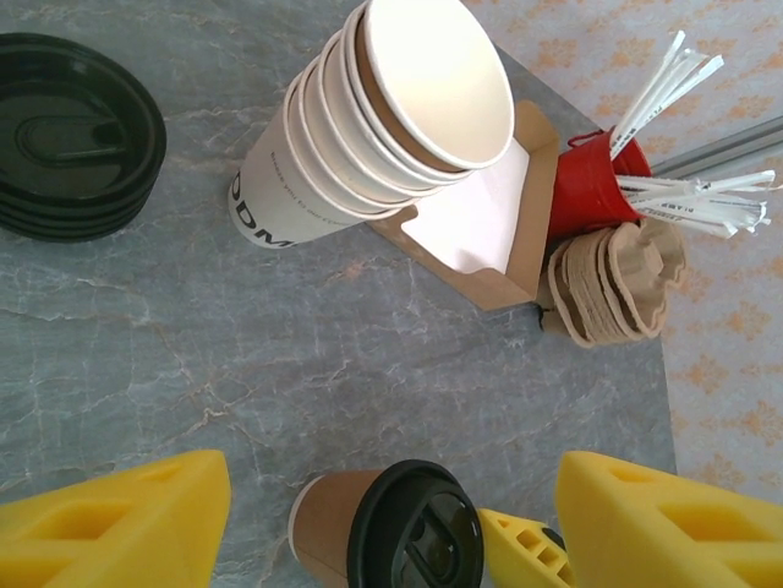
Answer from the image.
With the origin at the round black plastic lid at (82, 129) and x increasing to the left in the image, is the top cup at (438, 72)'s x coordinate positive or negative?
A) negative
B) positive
A
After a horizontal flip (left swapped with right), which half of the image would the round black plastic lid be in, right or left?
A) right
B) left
A
